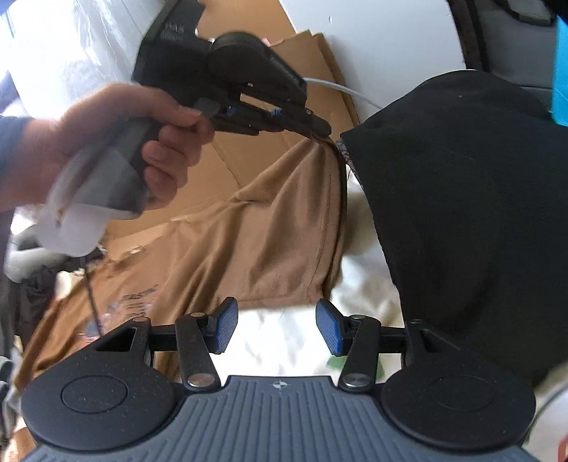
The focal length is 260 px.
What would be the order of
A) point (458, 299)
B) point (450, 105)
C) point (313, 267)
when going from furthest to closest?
1. point (313, 267)
2. point (450, 105)
3. point (458, 299)

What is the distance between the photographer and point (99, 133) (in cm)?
12.2

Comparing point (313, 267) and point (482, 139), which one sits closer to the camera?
point (482, 139)

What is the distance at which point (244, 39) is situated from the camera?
134mm

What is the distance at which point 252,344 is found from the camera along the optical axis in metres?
0.23

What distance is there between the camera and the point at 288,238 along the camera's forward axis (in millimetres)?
274

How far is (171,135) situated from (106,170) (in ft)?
0.16

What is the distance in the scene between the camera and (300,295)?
0.23 meters

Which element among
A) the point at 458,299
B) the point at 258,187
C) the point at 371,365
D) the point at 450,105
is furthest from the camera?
the point at 258,187

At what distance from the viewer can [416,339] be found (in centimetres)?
7.2

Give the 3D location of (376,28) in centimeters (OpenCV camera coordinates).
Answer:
(11.7, -27.8, 23.9)

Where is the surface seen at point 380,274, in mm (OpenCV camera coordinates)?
(81, 27, 218)

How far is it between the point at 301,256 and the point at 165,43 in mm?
216

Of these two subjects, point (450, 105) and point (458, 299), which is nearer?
point (458, 299)

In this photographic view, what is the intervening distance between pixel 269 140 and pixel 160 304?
0.929 feet

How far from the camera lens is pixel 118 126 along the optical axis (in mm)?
129

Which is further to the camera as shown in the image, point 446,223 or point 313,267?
point 313,267

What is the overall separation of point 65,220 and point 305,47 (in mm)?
326

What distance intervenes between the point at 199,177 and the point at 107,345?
450mm

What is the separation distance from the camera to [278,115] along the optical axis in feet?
0.67

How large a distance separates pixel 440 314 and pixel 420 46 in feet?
1.11

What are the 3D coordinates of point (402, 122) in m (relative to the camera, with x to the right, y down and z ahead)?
(0.081, -0.085, 0.158)

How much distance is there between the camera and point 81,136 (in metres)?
0.11
